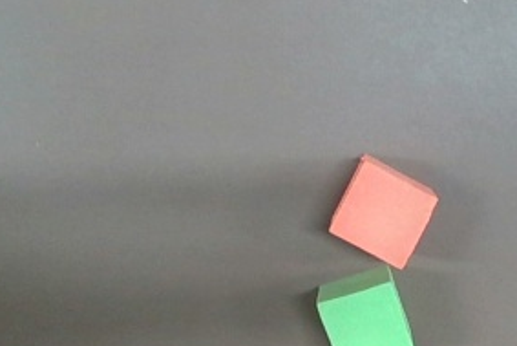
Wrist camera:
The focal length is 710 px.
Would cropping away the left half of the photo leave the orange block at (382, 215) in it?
yes
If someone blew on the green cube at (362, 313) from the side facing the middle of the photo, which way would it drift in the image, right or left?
right
